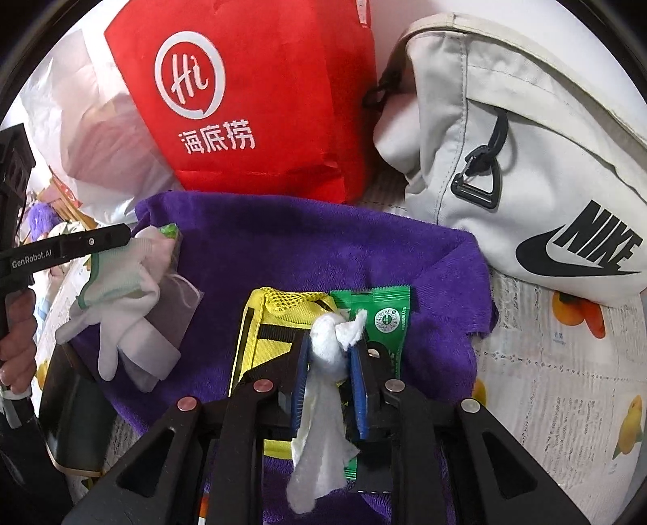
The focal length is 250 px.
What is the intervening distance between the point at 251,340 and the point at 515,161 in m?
0.198

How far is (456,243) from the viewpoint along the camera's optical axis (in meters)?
0.153

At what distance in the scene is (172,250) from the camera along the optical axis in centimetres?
19.0

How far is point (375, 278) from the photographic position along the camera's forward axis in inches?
7.04

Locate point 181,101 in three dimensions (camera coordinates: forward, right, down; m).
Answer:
(0.147, -0.127, -0.149)

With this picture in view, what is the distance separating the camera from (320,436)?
84 mm

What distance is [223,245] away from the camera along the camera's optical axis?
0.728 feet

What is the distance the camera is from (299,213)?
194mm

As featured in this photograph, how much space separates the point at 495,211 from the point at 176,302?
24.5 cm

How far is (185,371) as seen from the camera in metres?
0.160

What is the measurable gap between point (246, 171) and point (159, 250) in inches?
4.01

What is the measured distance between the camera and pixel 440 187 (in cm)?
15.1

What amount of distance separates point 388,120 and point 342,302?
0.143m

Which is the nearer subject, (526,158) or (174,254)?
(526,158)

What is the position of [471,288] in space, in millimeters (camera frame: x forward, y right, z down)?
(135, 87, 8)

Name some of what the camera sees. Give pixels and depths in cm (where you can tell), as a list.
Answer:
- table (546, 384)
- yellow mesh pouch (259, 323)
- grey Nike bag (526, 162): 10.2 cm
- purple towel (303, 250): 20.4 cm
- green sachet (386, 319): 15.2 cm
- knotted white tissue wad (326, 343): 10.6 cm

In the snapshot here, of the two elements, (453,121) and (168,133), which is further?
(168,133)

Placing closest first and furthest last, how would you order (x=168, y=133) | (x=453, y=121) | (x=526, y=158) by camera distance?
1. (x=526, y=158)
2. (x=453, y=121)
3. (x=168, y=133)
